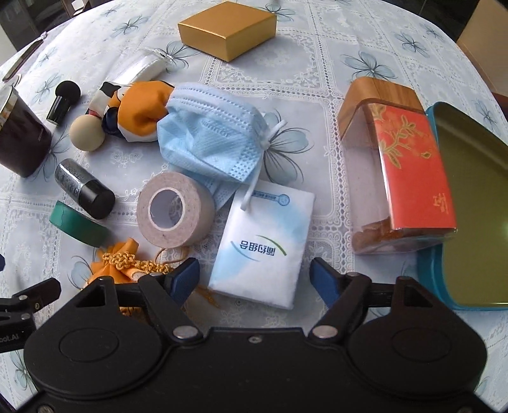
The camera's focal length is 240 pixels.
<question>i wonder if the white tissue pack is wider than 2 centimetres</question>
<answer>yep</answer>
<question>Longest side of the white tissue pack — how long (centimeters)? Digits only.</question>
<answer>7.5</answer>
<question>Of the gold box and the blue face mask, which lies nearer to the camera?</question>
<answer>blue face mask</answer>
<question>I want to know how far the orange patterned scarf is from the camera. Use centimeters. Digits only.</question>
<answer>16.1</answer>
